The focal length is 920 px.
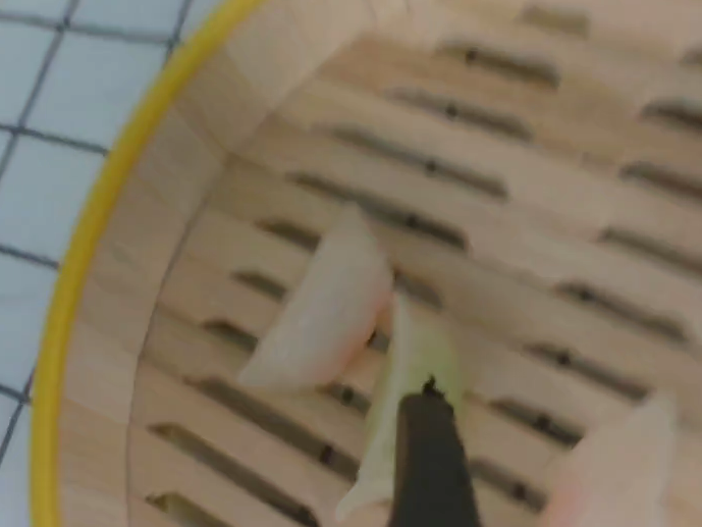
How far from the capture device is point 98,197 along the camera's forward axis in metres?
0.21

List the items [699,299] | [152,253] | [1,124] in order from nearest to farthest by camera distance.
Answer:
[699,299], [152,253], [1,124]

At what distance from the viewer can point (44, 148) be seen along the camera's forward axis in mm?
298

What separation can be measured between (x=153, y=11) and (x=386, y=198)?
0.12 metres

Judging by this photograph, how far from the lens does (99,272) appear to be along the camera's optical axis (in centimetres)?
21.5

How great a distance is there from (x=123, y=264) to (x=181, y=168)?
28 mm

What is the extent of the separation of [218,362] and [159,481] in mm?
32

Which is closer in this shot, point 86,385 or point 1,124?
point 86,385

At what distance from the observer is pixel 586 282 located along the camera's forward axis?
0.694ft

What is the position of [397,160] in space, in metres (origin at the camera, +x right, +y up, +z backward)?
(0.012, 0.026, -0.234)

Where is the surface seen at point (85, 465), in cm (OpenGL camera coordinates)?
(-6.1, -4.6, -20.8)

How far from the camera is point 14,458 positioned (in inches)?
10.40

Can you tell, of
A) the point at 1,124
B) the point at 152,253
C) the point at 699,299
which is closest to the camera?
the point at 699,299

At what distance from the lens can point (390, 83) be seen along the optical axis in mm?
238

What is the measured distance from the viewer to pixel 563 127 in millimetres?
223

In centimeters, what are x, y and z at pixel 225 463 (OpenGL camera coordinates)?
(-3.0, -4.8, -22.2)

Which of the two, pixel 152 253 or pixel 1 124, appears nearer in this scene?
pixel 152 253

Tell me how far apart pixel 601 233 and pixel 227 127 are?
0.303 ft

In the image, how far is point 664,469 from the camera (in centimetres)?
19.4

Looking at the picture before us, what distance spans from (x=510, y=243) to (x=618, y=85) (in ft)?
0.14

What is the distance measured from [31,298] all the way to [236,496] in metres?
0.11

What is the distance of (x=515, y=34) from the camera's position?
0.751ft

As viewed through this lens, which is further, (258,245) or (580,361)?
(258,245)
